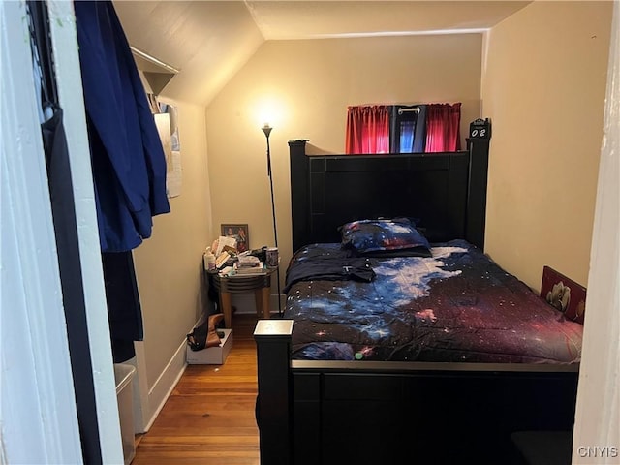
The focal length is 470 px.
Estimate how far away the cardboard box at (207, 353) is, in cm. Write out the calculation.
Edge pixels: (186, 347), (231, 347)
Actual size ≈ 29.6 cm
Size in pixels = 231 - 186 = 45 px
Depth = focal length × actual size / size in pixels = 470 × 29.6 / 45 = 309.2 cm
